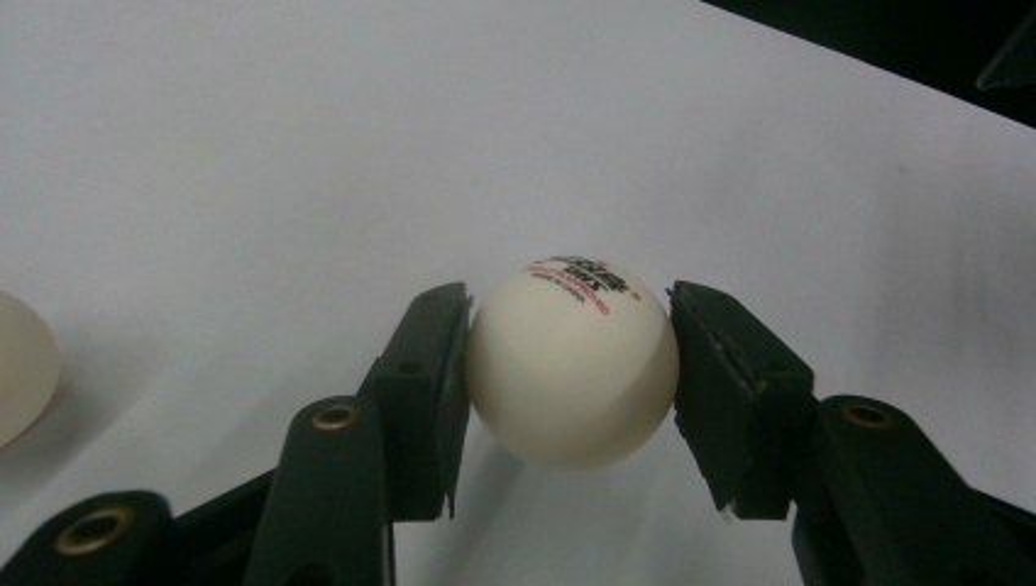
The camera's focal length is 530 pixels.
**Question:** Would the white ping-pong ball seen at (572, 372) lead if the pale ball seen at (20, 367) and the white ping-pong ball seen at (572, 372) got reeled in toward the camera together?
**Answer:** yes

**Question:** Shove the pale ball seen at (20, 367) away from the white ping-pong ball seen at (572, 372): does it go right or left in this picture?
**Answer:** left

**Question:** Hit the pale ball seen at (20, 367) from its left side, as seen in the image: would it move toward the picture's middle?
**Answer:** yes

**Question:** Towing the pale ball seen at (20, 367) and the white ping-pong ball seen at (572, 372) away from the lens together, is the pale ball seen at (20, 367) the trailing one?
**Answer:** no

